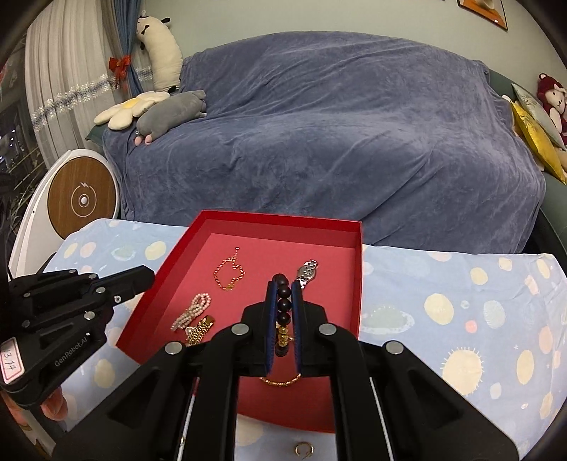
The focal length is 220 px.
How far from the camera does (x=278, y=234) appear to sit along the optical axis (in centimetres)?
32.1

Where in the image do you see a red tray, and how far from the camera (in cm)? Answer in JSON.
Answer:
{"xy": [280, 218], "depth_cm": 30.1}

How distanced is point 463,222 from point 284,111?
0.903 metres

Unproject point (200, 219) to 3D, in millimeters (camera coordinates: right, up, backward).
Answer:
(-131, 17, -323)

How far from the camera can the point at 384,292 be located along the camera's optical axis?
9.64 inches

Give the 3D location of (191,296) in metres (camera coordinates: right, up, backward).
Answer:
(-0.126, -0.090, -0.269)

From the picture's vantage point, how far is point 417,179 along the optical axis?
2.014 ft

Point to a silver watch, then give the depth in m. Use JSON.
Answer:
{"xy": [307, 270], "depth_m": 0.275}

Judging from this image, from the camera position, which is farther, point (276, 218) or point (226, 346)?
point (276, 218)

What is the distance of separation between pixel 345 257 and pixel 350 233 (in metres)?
0.034

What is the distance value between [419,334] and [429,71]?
4.211 feet

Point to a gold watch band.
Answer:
(200, 332)

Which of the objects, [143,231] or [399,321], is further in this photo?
[143,231]

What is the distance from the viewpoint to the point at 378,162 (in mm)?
631

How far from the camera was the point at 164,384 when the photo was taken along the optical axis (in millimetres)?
44

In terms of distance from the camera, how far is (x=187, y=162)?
81.8 centimetres

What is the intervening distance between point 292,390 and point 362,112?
3.244 ft

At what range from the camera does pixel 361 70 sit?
0.806 meters

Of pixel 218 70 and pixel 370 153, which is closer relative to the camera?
pixel 370 153

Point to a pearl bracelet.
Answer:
(193,310)

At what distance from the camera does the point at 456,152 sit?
0.557 meters

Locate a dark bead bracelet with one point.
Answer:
(284,312)

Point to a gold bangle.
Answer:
[280,383]
